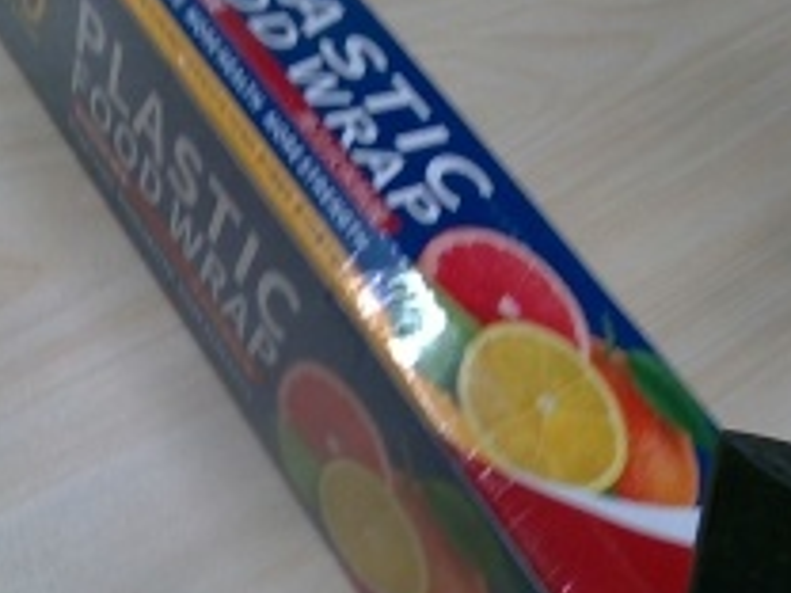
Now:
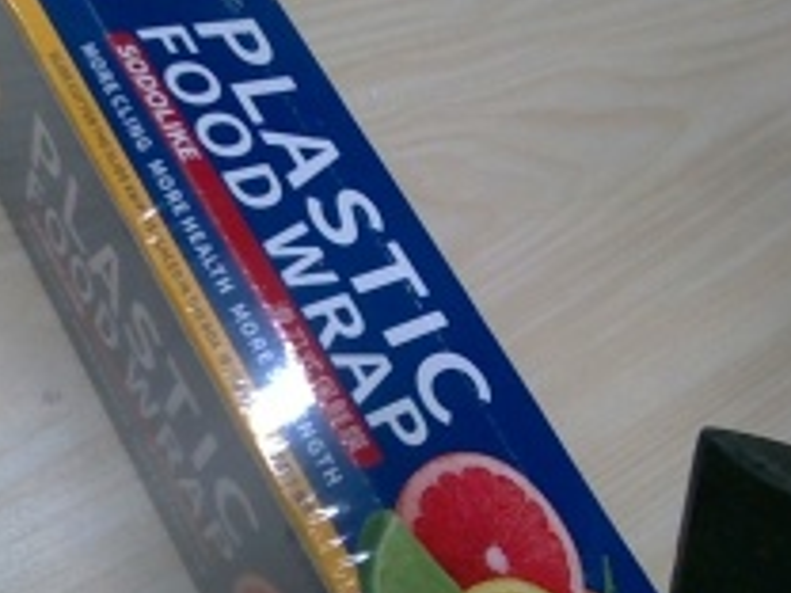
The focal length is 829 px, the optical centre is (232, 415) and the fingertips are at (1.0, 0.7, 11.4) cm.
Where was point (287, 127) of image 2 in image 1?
out of view
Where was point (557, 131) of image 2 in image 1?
[537, 50]
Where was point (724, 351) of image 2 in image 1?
[705, 228]
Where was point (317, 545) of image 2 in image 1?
[352, 295]
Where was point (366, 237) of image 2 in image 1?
[373, 71]
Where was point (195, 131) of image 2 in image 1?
out of view
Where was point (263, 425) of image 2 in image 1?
[298, 207]
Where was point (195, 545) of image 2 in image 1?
[240, 368]
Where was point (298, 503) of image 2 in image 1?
[333, 263]
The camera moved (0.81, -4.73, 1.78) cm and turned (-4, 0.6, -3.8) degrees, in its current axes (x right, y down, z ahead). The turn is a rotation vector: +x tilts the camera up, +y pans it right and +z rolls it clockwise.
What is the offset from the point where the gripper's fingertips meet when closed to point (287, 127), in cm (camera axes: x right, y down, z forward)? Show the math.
Match in image 1: out of view, so can't triangulate
Estimated depth: about 14.5 cm
Right of the camera = (x - centre x) * depth / focal length = (287 - 232) * 14.5 / 829 = 1.0 cm
Down from the camera = (y - centre y) * depth / focal length = (127 - 415) * 14.5 / 829 = -5.0 cm
From the fingertips = (right, down, depth) - fingertips = (1.0, -5.0, 14.5) - (1.0, 0.7, 11.4) = (0.0, -5.7, 3.1) cm
Between the fingers? no
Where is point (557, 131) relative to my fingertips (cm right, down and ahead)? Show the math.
Match in image 1: (537, 50)
Lens distortion: small
Corrected for the turn = (537, 50) rotated by (4, -0.6, 3.8) degrees = (563, 2)
Disparity in y = 2 - 131 = -129 px
Pixels from centre = 2 - 415 = -413 px
Depth = (focal length * move down - pixels from centre * move ahead) / disparity = (829 * (-4.73) - (-413) * 1.78) / (-129) = (-3921.17 - (-735.14)) / (-129) = -3186.03 / (-129) = 24.7 cm
Right of the camera = (x - centre x) * depth / focal length = (557 - 232) * 24.7 / 829 = 9.7 cm
Down from the camera = (y - centre y) * depth / focal length = (131 - 415) * 24.7 / 829 = -8.5 cm
From the fingertips = (right, down, depth) - fingertips = (9.7, -8.5, 24.7) - (1.0, 0.7, 11.4) = (8.7, -9.2, 13.3) cm
Between the fingers? no
